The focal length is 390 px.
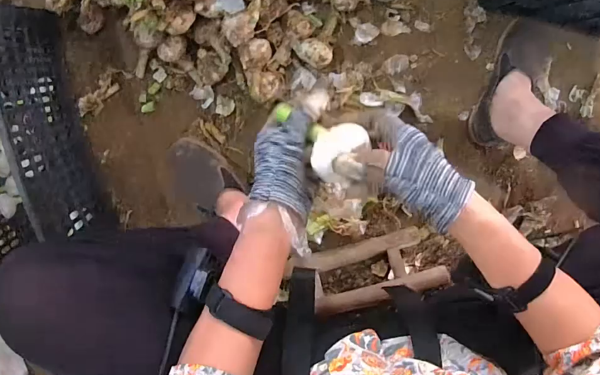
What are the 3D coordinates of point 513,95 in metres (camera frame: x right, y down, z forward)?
(0.329, -0.141, 0.522)

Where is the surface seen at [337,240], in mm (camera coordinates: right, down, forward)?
(65, 93, 671)

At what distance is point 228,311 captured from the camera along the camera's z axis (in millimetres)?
337

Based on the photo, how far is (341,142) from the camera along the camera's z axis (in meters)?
0.35

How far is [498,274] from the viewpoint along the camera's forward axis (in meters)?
0.31

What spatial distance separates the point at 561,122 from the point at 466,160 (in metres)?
0.20

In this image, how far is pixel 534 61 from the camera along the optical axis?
1.919 feet

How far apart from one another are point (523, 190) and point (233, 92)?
568 mm

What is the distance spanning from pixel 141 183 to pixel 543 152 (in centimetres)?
66.9

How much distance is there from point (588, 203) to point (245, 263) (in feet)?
1.36

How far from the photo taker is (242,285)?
34.1cm

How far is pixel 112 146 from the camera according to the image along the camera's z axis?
65.8 centimetres

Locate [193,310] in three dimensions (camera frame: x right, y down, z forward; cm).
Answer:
(-10.4, 11.7, 34.8)

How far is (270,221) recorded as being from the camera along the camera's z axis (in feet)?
1.12

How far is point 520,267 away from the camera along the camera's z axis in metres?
0.30

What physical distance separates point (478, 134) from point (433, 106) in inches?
3.66

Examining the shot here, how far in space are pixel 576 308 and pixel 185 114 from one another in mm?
627

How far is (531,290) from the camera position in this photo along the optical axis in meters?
0.30
